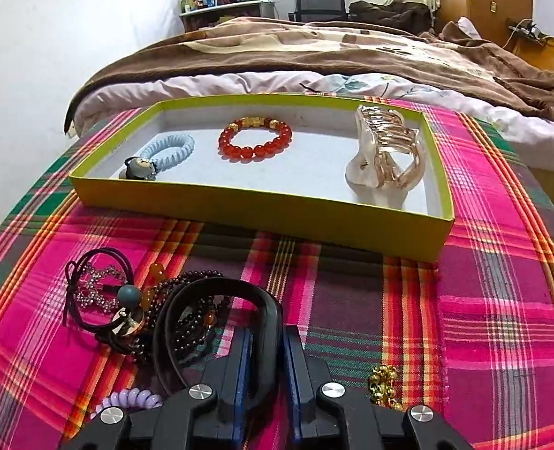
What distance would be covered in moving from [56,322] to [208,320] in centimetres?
10.7

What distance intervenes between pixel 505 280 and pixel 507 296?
0.01 metres

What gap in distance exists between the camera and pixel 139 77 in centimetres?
64.3

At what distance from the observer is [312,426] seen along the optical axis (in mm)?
62

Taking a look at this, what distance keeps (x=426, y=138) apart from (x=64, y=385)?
29.6 cm

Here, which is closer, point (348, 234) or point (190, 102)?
point (348, 234)

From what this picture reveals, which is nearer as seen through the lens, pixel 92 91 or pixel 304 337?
pixel 304 337

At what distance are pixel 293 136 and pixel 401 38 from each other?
1.64 metres

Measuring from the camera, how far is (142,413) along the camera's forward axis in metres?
0.06

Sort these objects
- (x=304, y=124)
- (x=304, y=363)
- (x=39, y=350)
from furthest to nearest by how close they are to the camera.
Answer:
(x=304, y=124) > (x=39, y=350) > (x=304, y=363)

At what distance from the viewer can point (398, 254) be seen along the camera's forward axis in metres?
0.15

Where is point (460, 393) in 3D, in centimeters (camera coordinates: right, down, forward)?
(8.5, 7.2, 9.5)

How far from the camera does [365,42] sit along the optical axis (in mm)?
1024

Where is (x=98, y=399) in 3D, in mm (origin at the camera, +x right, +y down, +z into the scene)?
(-87, 82, 102)

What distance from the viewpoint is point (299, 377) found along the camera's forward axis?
0.263ft

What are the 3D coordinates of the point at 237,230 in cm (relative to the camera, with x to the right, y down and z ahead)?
(-2.4, 0.3, 17.6)

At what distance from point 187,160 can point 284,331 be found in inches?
7.18

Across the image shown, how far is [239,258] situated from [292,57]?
2.422 feet

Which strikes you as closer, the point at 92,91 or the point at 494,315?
the point at 494,315

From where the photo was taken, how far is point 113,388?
106 millimetres

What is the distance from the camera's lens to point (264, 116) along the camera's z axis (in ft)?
0.90

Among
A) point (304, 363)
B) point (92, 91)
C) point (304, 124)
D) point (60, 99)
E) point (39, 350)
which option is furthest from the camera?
point (60, 99)

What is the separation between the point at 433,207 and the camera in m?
0.16
